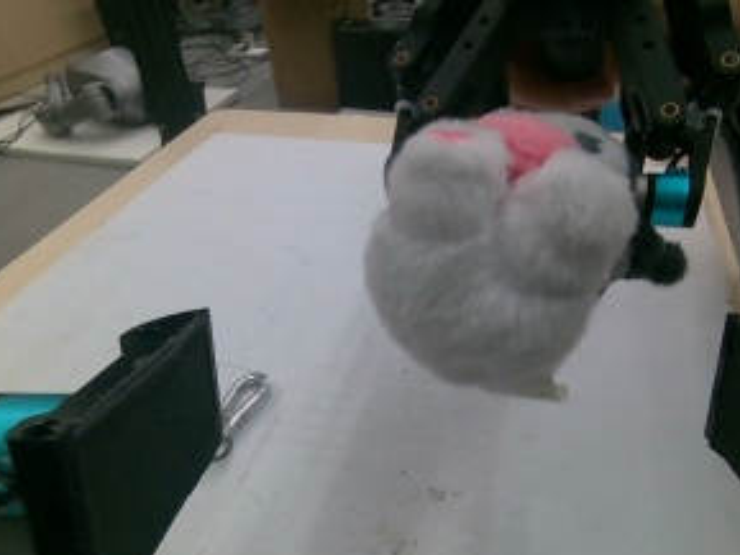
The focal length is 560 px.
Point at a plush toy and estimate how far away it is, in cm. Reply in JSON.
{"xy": [510, 231], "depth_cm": 10.2}
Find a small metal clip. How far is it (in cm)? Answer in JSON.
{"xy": [249, 390], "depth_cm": 33.1}
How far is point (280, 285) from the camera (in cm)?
40.7
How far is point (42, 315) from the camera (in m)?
0.394
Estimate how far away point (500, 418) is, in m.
0.309
